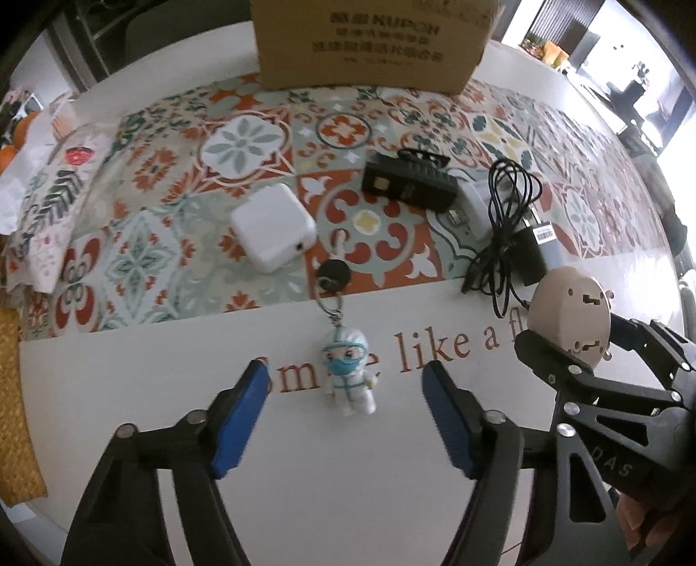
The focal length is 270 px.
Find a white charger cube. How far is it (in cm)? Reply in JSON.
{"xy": [274, 227], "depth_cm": 15.0}
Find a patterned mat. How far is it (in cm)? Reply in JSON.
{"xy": [174, 174], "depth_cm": 18.5}
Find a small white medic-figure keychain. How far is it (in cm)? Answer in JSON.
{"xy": [350, 375], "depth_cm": 14.0}
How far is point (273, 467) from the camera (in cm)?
14.4
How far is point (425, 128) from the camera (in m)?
0.22
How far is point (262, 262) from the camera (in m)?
0.15
